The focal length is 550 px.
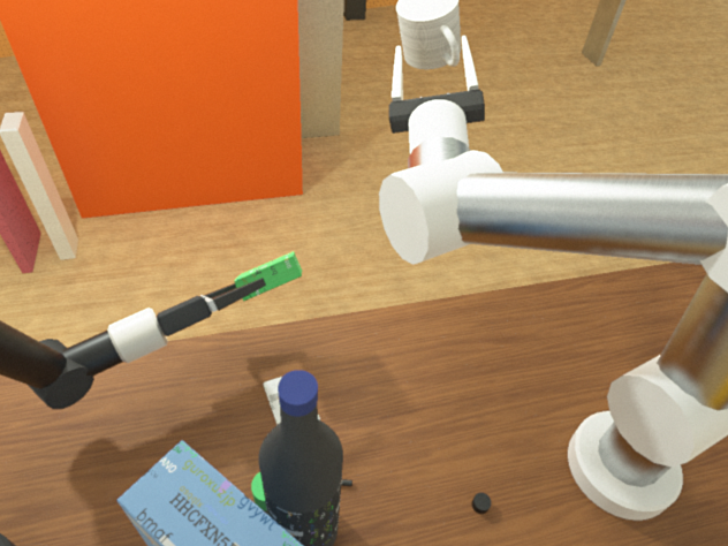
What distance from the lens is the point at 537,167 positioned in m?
2.57

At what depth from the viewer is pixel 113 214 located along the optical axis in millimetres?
2164

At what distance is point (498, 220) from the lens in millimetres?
529

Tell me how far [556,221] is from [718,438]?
10.91 inches

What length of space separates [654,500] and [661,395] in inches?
7.46

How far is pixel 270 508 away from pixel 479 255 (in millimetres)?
1730

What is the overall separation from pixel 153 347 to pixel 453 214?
0.38m

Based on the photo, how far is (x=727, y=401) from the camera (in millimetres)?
519

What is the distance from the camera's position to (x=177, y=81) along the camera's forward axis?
1.85 m

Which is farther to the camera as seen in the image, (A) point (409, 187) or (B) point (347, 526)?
(B) point (347, 526)

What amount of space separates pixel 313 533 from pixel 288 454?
13.9cm

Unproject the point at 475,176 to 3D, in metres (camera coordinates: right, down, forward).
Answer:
(0.113, -0.098, 0.557)

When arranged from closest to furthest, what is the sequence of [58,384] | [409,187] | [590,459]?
[409,187] → [58,384] → [590,459]

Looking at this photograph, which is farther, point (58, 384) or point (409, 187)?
point (58, 384)

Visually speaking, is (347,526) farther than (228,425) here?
No

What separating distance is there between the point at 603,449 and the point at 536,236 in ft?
1.04

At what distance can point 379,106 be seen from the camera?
286.6 centimetres

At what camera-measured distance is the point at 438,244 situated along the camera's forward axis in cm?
55.7

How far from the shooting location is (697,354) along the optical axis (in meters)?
0.50

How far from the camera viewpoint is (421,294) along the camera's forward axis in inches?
77.95

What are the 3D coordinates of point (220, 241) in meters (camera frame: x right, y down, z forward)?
(-0.549, -0.122, 2.105)

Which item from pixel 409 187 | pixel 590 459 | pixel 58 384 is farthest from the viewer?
pixel 590 459

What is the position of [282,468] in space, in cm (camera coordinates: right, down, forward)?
(-6.8, 16.3, 46.0)
